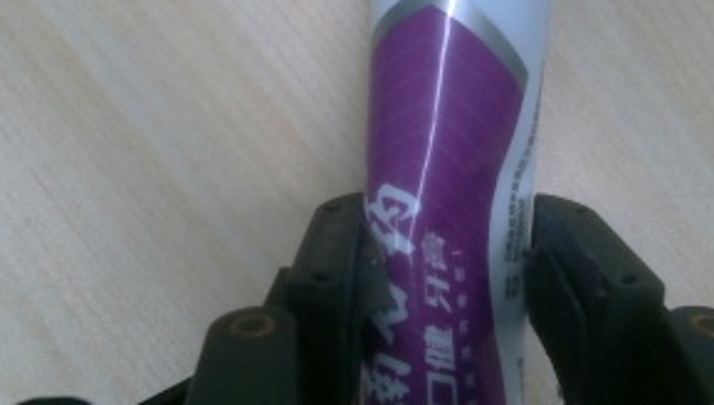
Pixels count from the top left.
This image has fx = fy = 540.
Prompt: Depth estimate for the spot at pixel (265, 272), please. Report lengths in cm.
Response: 12.0 cm.

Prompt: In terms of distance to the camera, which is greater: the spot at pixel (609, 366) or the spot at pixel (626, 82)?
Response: The spot at pixel (626, 82).

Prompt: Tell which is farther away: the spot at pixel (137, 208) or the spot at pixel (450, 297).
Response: The spot at pixel (137, 208).

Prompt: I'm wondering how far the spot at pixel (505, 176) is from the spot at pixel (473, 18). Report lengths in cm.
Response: 2.4 cm.

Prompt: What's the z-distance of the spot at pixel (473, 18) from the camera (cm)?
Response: 7.8 cm.

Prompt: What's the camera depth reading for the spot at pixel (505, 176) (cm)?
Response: 8.1 cm.

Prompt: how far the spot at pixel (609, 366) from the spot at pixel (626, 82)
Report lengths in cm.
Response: 7.6 cm.

